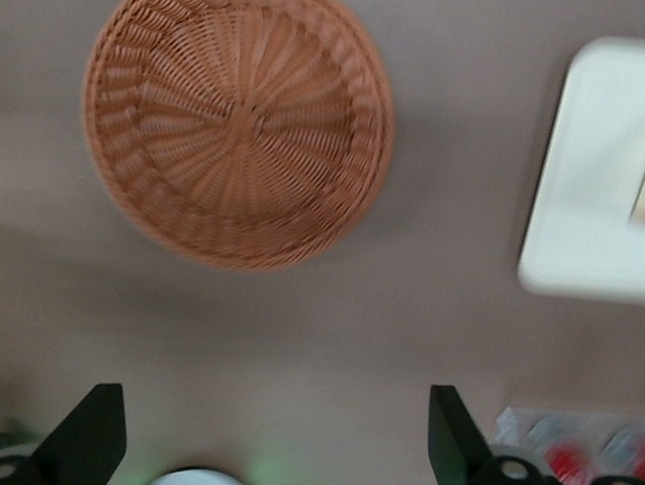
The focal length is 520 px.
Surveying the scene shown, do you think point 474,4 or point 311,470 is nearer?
point 474,4

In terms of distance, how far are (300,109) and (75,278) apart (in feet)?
1.112

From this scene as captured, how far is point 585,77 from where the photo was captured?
509 mm

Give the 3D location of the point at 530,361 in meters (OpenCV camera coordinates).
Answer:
(0.259, 0.147, 0.651)

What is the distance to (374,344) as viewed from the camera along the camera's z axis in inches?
25.44

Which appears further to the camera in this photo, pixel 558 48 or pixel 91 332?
pixel 91 332

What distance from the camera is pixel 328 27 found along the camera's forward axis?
46.1cm

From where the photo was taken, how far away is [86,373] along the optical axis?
672 millimetres

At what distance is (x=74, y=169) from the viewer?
0.561 m

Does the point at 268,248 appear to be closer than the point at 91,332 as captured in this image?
Yes

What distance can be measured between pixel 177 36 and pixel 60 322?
0.380 m

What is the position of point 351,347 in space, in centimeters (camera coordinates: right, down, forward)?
(3.6, 13.0, 64.8)

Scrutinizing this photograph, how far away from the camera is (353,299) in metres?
0.620

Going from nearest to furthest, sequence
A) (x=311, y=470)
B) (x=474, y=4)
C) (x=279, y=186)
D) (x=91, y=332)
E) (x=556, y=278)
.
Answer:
1. (x=474, y=4)
2. (x=279, y=186)
3. (x=556, y=278)
4. (x=91, y=332)
5. (x=311, y=470)

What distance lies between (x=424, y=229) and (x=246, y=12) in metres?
0.292

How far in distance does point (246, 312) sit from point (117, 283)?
158mm

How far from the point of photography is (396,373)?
0.662 metres

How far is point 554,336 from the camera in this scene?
2.087 feet

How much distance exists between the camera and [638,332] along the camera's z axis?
24.84 inches

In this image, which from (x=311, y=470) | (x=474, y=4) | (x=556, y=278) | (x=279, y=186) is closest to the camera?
(x=474, y=4)

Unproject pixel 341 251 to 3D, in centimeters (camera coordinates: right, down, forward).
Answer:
(2.2, 1.0, 59.5)

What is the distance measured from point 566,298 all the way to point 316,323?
298 mm

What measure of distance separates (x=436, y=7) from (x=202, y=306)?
41.8cm
